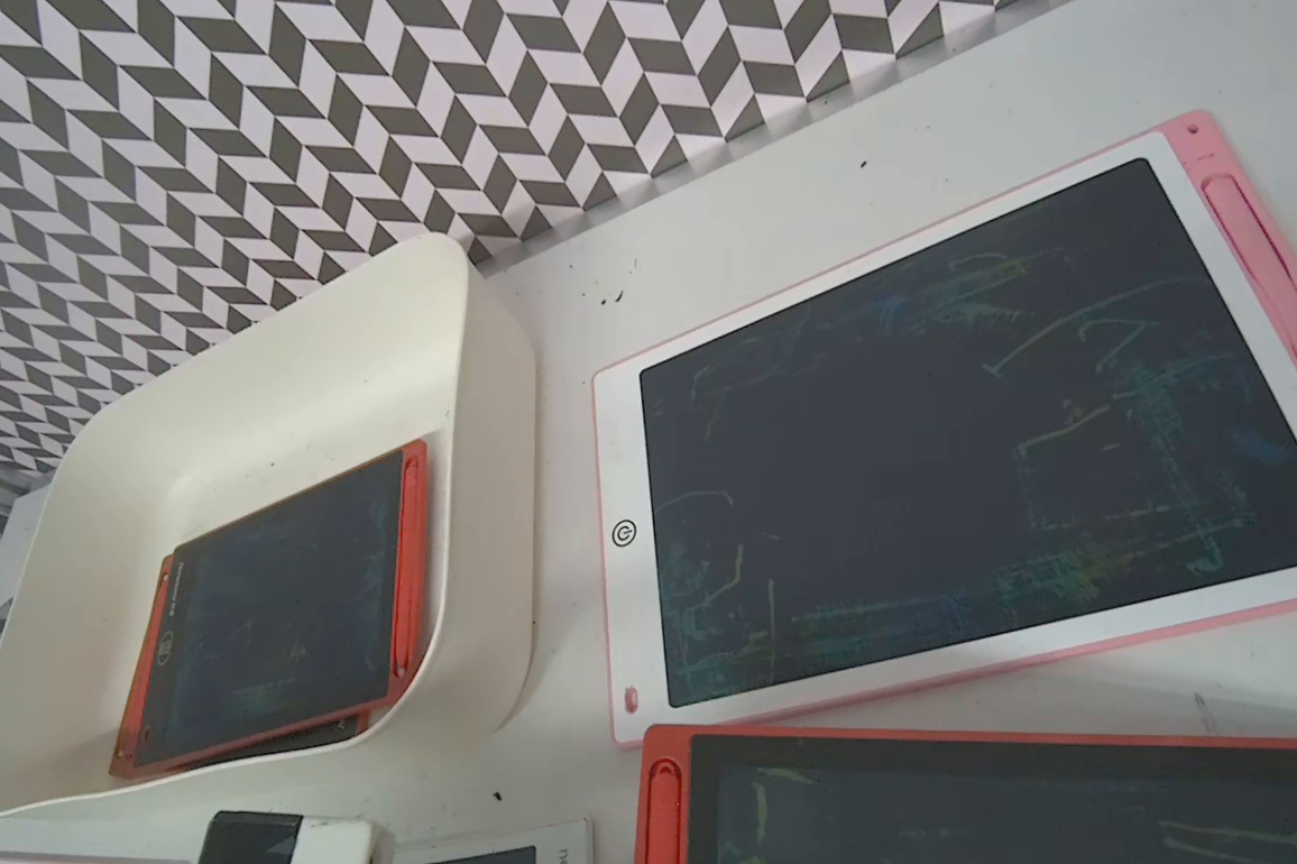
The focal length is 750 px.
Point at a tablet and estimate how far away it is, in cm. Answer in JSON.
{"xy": [1048, 438], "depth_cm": 28.9}
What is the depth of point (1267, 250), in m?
0.278
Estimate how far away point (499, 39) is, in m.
0.407
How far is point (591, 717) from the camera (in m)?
0.336
